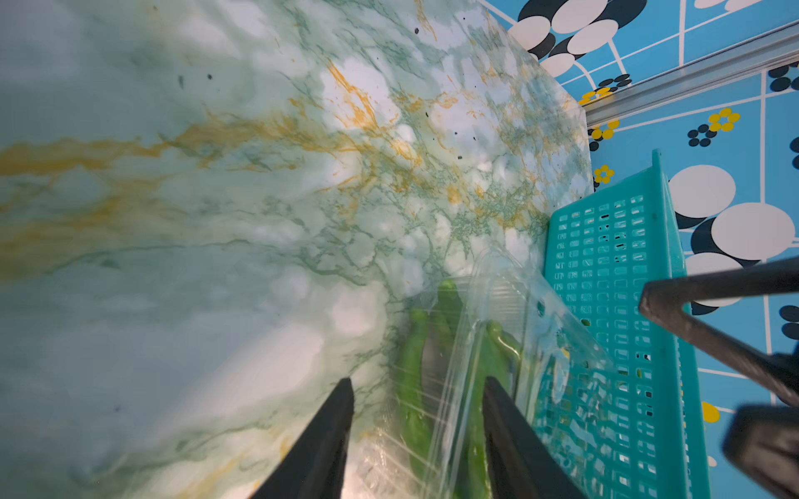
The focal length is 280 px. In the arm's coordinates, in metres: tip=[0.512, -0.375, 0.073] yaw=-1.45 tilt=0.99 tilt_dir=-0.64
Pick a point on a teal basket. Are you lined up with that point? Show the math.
Teal basket: pixel (614, 246)
Spot straight below the gripper: (334, 366)
Error right in the picture ~ 0.227 m
Error up in the picture ~ 0.066 m
Picture right, in the arm's axes = (cos(yaw), sin(yaw)) = (cos(-1.45), sin(-1.45)) = (0.121, -0.993)
Picture up, in the arm's axes = (-sin(yaw), cos(yaw)) = (0.993, 0.121)
Move = error right * picture right + error up * picture up = 0.227 * (0.121, -0.993) + 0.066 * (0.993, 0.121) = (0.093, -0.217) m
Goal = tip + move = (0.512, -0.375) + (0.093, -0.217) = (0.605, -0.592) m
Length of the move = sqrt(0.093**2 + (-0.217)**2) = 0.236 m
Lined up (within 0.02 m)? 0.236 >= 0.02, so no
